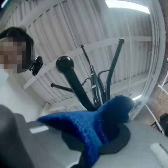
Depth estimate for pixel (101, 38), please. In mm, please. 1178 millimetres
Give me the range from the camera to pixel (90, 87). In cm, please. 219.4 centimetres
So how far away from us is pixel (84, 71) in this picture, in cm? 180.5 centimetres
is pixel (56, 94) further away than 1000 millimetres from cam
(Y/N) Y
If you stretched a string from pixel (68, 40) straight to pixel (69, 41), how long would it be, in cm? 5.9 centimetres
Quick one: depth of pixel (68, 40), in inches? 50.3 inches
